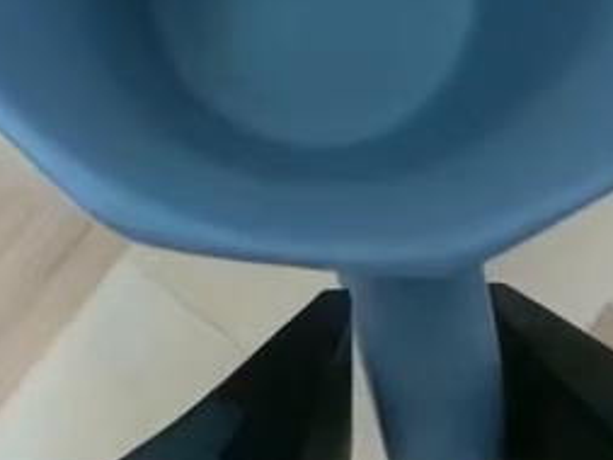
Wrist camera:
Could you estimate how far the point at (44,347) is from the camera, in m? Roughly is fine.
The point at (44,347) sits about 0.17 m away.
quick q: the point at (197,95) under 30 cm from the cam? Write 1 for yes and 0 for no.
1
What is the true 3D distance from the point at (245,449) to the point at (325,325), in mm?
Looks like 29 mm.
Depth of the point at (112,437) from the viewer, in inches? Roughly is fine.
It's roughly 7 in from the lens.
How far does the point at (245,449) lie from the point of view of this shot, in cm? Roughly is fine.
Depth: 6 cm.
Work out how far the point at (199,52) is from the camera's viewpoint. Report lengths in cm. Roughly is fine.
Its depth is about 13 cm.
